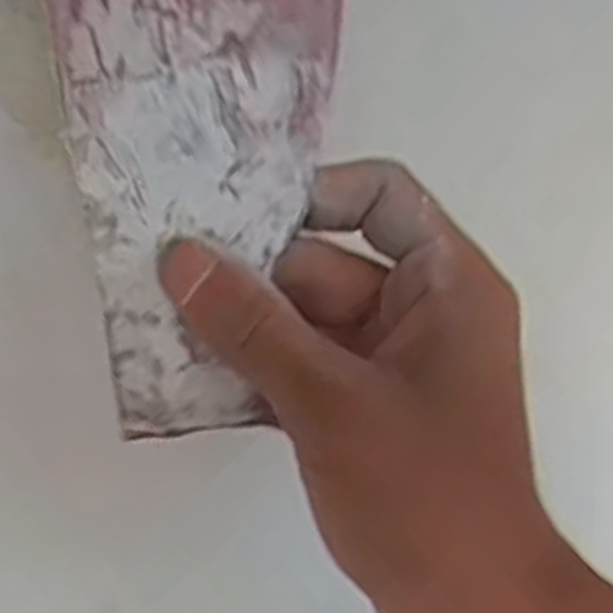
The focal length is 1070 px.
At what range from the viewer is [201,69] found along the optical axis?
0.878ft

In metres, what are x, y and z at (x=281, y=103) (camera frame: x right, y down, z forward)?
(-0.006, -0.048, 0.268)

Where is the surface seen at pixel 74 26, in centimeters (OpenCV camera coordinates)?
(-5.5, -6.6, 26.7)

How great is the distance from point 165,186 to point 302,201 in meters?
0.034

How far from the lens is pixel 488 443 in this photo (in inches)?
9.66

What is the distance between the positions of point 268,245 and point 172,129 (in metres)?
0.036

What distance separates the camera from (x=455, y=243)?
0.876 ft

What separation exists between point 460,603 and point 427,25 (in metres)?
0.177

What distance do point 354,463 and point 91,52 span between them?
11.7cm

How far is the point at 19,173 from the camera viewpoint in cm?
31.7

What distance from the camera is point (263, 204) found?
270mm

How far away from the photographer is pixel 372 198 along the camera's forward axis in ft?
0.902

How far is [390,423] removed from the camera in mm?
238

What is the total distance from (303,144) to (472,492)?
0.094 m

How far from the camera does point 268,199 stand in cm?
27.0

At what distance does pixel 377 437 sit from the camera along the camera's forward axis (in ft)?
0.781

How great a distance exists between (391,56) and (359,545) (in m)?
0.157

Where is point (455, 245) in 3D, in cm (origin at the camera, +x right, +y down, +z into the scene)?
(3.6, -1.4, 26.6)
